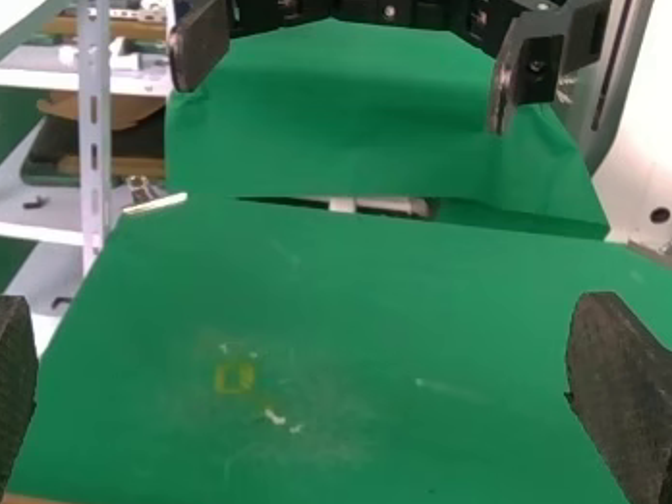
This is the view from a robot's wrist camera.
Length of the straight line joining the point at (x=336, y=441) and the point at (x=180, y=464), in meters? Format: JSON Answer: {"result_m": 0.121}
Length of the straight line joining the point at (x=221, y=306) and the point at (x=55, y=60), in meters? Format: JSON Answer: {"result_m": 0.970}
Length of the straight line joining the point at (x=97, y=114) and the point at (x=392, y=491), in meters? Format: JSON Answer: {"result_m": 0.452}
Answer this for the image: the point at (x=336, y=441) closer to the camera than the point at (x=55, y=60)? Format: JSON Answer: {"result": true}
What depth would a depth sensor at the camera report for the point at (x=252, y=396), in meters? Format: JSON Answer: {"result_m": 0.670}
Tell me the distance from the viewpoint to the point at (x=221, y=306). In meters, please. Format: JSON Answer: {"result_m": 0.767}
How far does the point at (x=392, y=491) lie from the point of view of this shot, in meters? Format: JSON Answer: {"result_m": 0.607}
